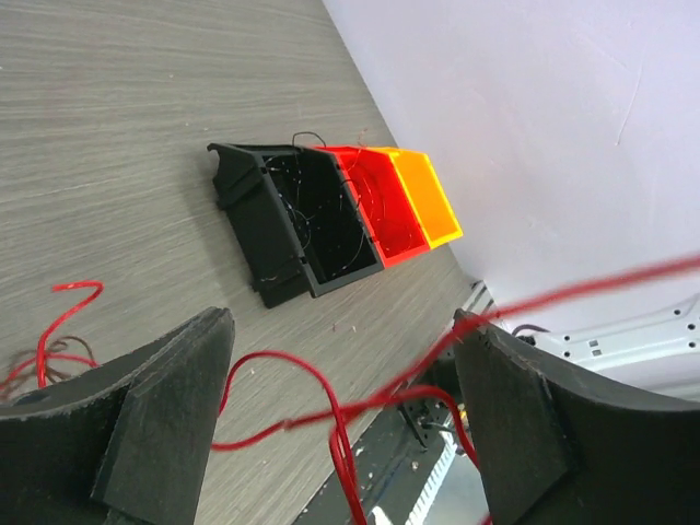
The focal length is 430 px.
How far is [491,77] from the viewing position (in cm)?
71.7

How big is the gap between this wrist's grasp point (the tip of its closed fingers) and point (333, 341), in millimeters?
342

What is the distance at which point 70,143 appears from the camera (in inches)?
13.46

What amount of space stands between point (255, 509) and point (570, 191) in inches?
26.02

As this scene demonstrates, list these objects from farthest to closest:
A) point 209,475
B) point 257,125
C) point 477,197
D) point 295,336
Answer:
point 477,197, point 257,125, point 295,336, point 209,475

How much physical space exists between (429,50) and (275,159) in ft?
1.489

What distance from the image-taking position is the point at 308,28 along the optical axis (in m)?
0.703

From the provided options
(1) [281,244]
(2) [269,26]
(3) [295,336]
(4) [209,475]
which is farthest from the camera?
(2) [269,26]

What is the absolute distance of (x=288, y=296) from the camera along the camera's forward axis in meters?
0.405

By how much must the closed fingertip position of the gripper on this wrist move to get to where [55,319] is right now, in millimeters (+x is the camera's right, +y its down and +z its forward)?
(-200, 19, 142)

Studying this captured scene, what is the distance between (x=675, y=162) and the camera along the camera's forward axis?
2.076ft

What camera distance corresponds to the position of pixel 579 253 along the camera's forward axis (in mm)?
739

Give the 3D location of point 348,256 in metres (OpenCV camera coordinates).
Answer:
(-0.003, -0.009, 0.463)

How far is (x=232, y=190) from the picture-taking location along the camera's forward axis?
0.411 meters

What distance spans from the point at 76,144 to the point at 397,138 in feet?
1.877

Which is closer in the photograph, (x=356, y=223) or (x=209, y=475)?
(x=209, y=475)

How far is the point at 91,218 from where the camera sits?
0.334m

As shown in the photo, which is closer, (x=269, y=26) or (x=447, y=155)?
(x=269, y=26)

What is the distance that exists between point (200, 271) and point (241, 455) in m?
0.163

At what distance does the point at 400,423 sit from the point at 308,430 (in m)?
0.147

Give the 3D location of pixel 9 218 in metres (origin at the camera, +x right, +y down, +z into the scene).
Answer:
(-0.236, -0.032, 0.293)

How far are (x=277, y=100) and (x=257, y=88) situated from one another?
0.104 ft

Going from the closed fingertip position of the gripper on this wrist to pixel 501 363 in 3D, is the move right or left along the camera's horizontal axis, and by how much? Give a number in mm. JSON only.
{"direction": "right", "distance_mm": 38}

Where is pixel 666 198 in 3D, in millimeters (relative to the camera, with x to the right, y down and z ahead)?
(485, -102, 652)

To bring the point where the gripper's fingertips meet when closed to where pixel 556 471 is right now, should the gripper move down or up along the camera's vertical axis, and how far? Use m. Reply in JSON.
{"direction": "down", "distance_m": 0.018}

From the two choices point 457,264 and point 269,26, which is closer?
point 269,26

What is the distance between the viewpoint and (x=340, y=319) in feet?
1.660
